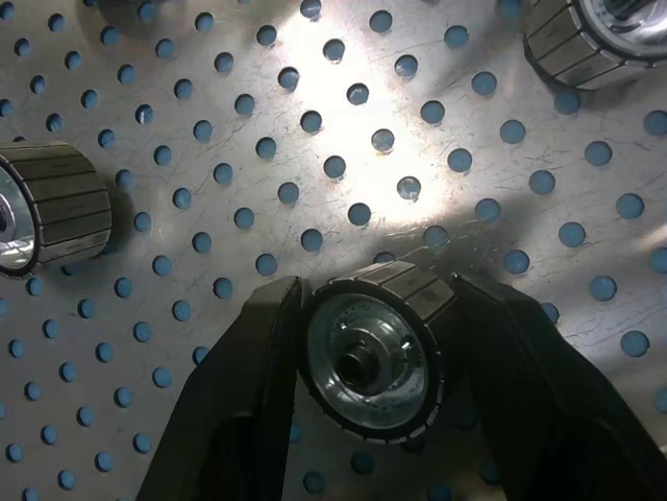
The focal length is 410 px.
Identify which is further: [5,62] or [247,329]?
[5,62]

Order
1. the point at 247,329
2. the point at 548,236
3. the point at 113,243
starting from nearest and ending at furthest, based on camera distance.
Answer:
the point at 247,329 → the point at 548,236 → the point at 113,243

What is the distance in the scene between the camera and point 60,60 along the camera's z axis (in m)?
0.135

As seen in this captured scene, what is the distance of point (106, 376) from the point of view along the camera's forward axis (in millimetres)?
130

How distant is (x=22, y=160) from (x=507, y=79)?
0.411 feet

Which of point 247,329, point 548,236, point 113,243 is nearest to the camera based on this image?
point 247,329

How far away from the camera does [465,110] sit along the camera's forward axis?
0.352 ft

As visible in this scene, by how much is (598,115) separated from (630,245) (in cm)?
3.3

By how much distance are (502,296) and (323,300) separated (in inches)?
1.61

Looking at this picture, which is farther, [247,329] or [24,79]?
[24,79]

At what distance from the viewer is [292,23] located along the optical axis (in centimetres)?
11.7

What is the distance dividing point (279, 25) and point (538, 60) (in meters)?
0.071

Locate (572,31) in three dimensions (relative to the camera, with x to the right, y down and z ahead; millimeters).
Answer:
(49, -46, 84)

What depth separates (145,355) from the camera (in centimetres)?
12.7

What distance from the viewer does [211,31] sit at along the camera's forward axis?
4.83 inches

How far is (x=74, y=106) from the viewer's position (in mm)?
133

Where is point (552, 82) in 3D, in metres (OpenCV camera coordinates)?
(0.055, -0.044, 0.103)

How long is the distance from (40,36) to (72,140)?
0.039 meters

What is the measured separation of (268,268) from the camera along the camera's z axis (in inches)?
4.65

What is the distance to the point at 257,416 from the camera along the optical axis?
0.063m

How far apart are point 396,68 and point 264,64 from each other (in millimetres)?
39

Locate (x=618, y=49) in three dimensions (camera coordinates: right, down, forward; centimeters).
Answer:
(5.7, -4.1, 8.1)

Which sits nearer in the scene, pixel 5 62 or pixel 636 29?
pixel 636 29
